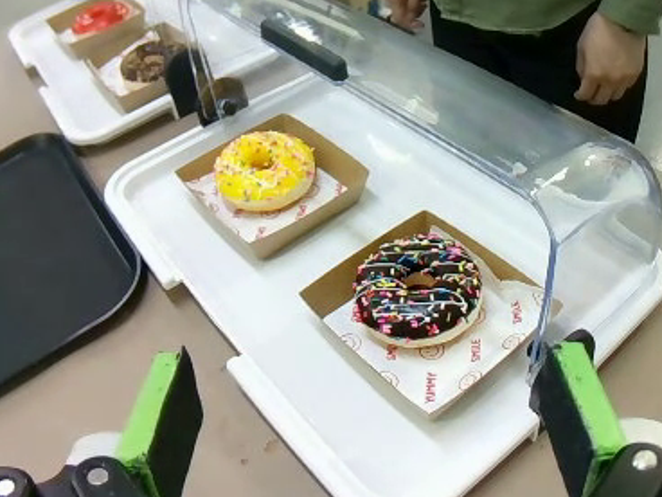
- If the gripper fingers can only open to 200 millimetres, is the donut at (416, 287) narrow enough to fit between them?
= Yes.
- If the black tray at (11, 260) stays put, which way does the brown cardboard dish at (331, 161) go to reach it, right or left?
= left
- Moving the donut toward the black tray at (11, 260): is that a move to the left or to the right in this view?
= left
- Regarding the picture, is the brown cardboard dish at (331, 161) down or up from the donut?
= up
